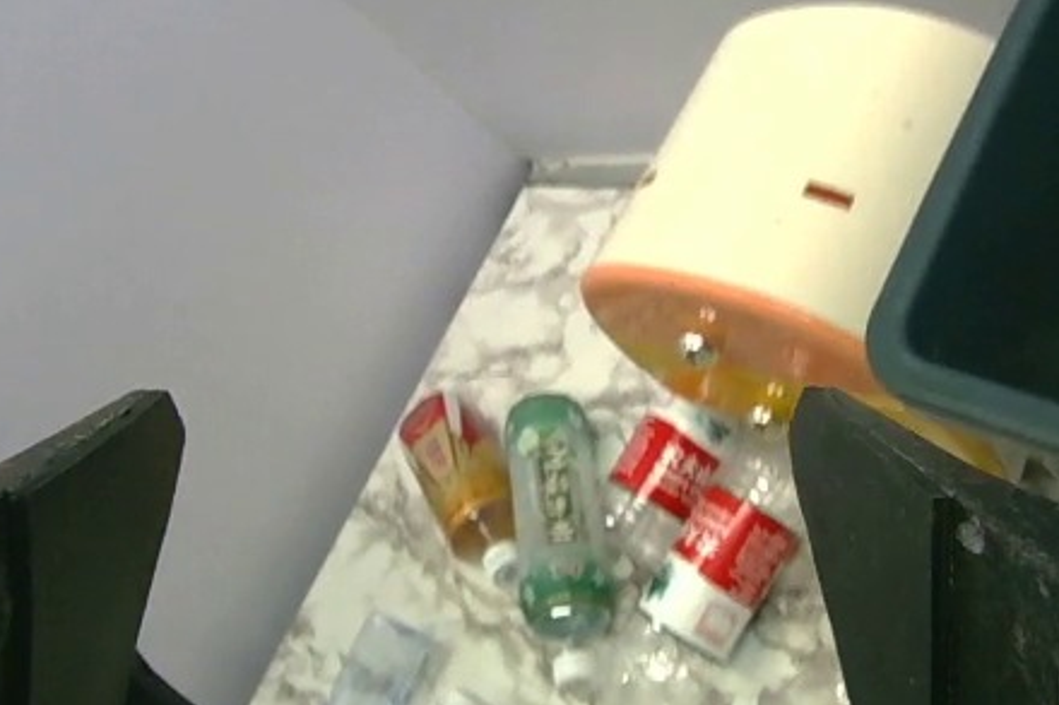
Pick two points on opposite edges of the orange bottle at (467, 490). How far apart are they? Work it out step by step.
Actual size ≈ 6.3 cm
Opposite edges: (432, 507), (506, 473)
Size in the image = √((506 - 432)² + (507 - 473)²) = 81 px
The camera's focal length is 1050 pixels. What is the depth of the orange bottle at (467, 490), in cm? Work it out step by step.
Depth = focal length · actual size / size in the image = 1050 · 6.3 / 81 = 81.7 cm
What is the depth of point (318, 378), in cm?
99.4
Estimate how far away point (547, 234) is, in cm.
100.7
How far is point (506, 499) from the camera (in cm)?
78.5
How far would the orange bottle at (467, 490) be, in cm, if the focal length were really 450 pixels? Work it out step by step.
Depth = focal length · actual size / size in the image = 450 · 6.3 / 81 = 35.0 cm
